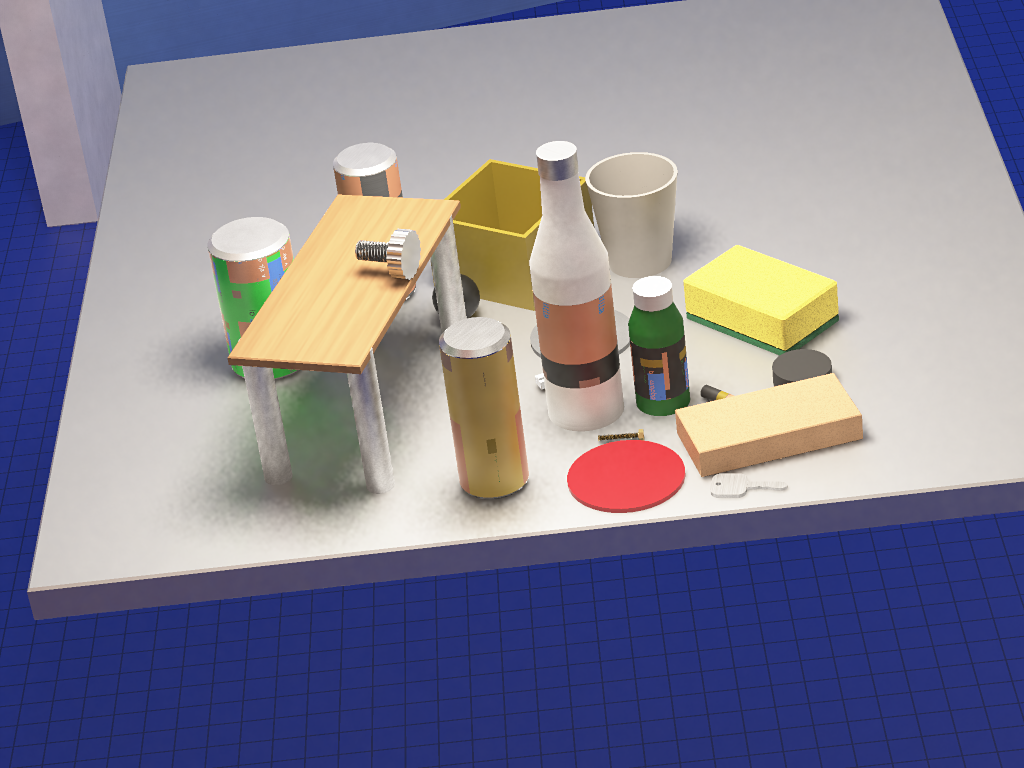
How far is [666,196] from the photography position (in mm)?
2229

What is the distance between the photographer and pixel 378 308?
2031mm

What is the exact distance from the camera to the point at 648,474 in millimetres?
2022

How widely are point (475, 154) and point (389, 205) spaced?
0.337 metres

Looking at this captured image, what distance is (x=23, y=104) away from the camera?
4266 mm

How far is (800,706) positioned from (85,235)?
1.677m

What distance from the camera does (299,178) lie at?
2.486 metres

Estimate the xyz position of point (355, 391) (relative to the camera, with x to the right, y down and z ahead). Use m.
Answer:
(-0.116, 0.006, 1.998)

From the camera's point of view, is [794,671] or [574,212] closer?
[574,212]

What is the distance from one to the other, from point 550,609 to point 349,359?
4.817 ft

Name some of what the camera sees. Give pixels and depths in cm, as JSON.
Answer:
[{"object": "coaster", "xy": [626, 476], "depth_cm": 202.3}]

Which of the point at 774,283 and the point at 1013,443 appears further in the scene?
the point at 774,283

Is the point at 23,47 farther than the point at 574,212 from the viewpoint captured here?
Yes

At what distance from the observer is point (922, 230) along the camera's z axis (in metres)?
2.283

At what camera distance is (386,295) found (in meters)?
2.045

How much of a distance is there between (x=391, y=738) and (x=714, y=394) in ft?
4.083

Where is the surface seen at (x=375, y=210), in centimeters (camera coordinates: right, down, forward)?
(-10.9, -13.9, 215.8)

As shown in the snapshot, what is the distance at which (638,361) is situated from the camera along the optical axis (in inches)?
81.62
